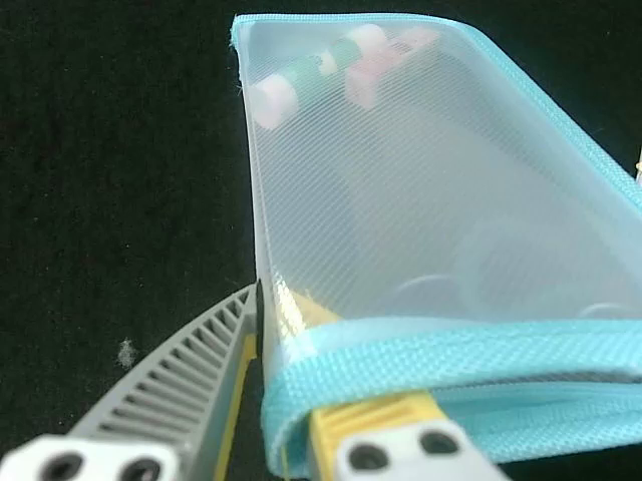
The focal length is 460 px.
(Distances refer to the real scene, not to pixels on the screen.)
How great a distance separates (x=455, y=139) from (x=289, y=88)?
0.282 ft

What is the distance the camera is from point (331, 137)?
218 millimetres

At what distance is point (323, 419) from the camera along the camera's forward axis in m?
0.080

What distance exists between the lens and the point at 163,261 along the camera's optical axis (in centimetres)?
22.8

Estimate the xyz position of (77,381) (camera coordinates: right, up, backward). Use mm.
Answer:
(-110, -69, -217)

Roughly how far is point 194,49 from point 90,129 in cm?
6.9

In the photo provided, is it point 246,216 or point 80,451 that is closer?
point 80,451

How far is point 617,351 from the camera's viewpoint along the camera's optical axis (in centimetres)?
9.9

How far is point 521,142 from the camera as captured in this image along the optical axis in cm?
22.3

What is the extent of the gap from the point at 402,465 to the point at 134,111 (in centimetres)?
22.7

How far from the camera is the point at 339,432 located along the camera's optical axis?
0.078m

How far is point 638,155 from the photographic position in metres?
0.244

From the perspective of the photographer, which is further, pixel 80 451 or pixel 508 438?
pixel 508 438

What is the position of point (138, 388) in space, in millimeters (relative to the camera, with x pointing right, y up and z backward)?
(-33, -30, -89)

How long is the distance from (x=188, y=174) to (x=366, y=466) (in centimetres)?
19.2

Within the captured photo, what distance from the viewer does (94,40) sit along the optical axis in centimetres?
24.7
